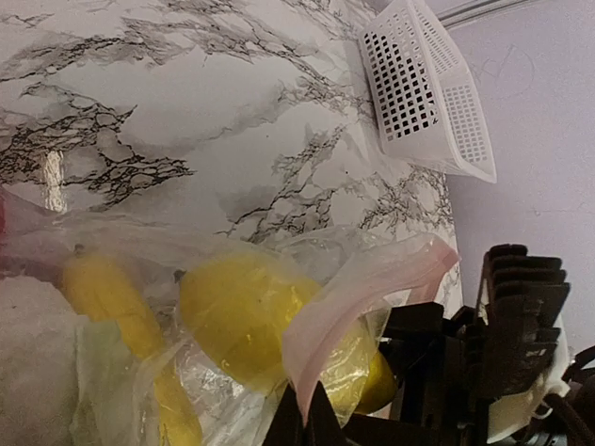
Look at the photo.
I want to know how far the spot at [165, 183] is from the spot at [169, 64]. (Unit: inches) 3.4 in.
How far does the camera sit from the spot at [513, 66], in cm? 49.8 cm.
